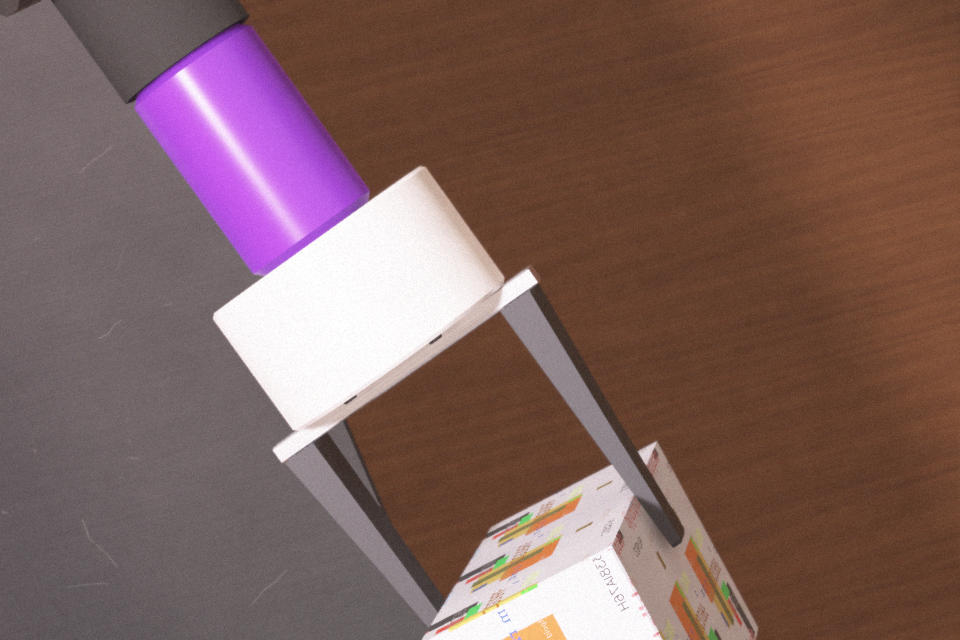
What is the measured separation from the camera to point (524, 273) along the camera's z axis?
110.2 cm

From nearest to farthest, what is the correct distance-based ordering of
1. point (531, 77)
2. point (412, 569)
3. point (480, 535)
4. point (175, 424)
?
1. point (412, 569)
2. point (175, 424)
3. point (480, 535)
4. point (531, 77)

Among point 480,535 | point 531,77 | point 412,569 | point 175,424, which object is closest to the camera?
point 412,569

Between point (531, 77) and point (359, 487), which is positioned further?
point (531, 77)

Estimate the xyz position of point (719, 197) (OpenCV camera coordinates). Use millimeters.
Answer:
(162, -83, 2326)

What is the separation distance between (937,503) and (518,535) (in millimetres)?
1055

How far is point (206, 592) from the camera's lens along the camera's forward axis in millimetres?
1269

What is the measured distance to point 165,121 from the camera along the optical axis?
1.10 metres

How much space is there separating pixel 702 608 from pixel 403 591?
97mm

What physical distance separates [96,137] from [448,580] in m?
0.76

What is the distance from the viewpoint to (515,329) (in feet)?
3.60

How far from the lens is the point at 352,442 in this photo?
4.316 ft

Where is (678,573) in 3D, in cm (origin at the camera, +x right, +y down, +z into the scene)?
(6.4, 8.2, 110.9)

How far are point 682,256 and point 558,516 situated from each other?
45.46 inches

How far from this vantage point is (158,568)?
1.27 m

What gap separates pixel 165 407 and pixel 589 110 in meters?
1.08

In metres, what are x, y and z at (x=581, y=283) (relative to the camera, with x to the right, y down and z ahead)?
(0.067, -0.024, 2.274)

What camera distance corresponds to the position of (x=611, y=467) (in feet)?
3.93

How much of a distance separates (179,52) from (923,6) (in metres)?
1.43

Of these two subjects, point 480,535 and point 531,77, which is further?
point 531,77

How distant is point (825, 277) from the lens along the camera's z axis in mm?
2285

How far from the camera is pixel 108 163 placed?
139.9 cm
